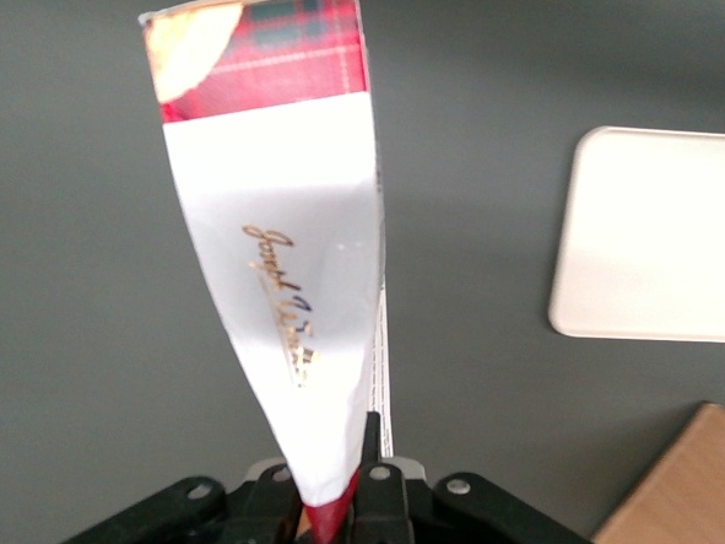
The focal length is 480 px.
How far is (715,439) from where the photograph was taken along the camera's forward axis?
0.616 meters

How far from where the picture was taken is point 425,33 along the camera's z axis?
53.1cm

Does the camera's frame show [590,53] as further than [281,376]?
Yes

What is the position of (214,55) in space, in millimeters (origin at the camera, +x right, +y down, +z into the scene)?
(-28, -40, 89)

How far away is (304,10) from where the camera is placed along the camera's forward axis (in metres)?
0.087

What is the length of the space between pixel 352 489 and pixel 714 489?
69.4cm

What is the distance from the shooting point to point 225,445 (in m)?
0.673

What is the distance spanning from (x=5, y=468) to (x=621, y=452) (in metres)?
0.885

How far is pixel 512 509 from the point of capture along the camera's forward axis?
0.325ft

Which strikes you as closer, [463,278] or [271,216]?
[271,216]

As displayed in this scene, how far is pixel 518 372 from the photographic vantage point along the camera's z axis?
644mm

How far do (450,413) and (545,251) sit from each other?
25.7 cm

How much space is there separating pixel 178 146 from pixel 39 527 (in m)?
0.858

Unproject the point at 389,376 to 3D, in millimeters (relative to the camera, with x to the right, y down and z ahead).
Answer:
(37, 142, 645)

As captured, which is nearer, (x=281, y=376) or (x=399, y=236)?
(x=281, y=376)

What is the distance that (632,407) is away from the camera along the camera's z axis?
0.661 m

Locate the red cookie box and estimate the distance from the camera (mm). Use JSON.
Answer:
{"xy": [291, 296], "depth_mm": 98}

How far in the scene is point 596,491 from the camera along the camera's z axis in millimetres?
700
